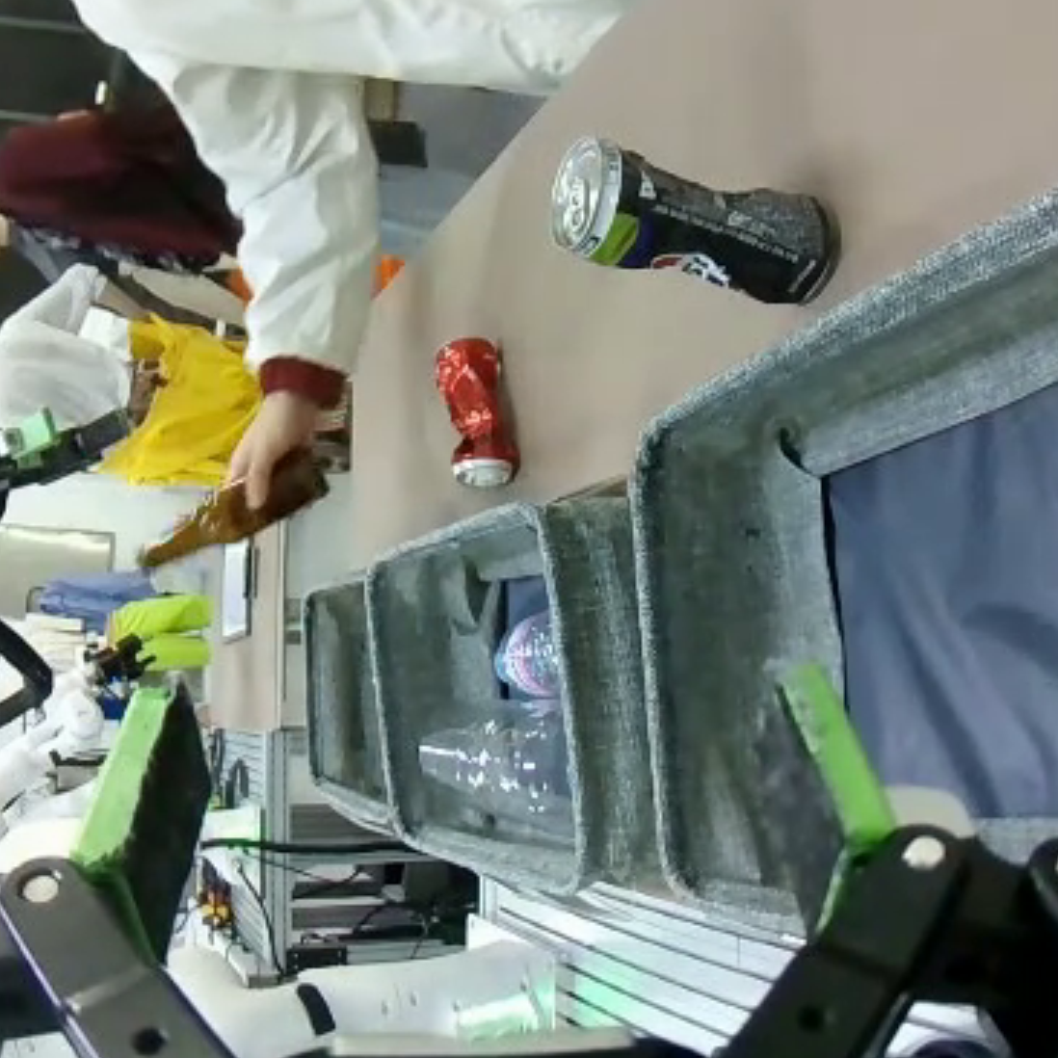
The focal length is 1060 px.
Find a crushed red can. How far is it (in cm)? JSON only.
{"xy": [487, 461], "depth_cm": 82.5}
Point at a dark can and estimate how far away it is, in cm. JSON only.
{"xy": [761, 244], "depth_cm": 47.1}
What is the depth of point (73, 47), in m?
5.530
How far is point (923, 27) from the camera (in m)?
0.425
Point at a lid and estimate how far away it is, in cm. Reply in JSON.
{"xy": [588, 171], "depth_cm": 46.3}
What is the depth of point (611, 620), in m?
0.544
